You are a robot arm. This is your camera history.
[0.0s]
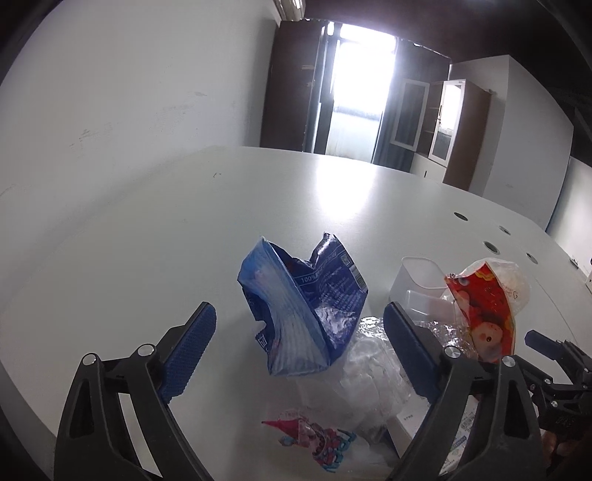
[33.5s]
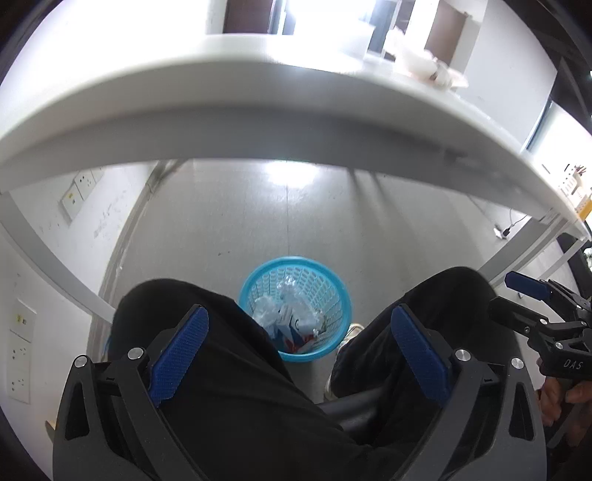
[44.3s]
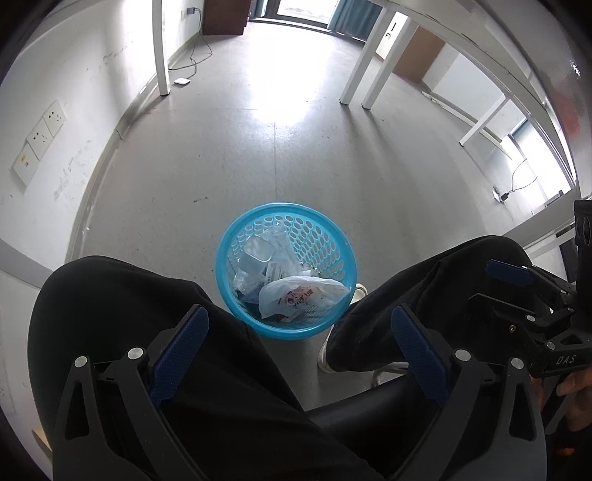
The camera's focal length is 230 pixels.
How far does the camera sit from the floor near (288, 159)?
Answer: 0.819m
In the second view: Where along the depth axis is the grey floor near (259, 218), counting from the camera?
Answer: 0.958m
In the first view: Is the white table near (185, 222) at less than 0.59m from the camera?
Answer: yes
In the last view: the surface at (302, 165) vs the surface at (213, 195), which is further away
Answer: the surface at (302, 165)
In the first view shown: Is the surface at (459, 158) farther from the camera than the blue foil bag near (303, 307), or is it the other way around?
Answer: the surface at (459, 158)
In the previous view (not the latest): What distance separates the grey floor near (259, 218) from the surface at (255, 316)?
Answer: 0.503m
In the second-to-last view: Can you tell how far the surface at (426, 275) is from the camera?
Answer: 0.931m
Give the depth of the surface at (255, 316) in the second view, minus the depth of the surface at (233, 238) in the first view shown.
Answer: 0.190m
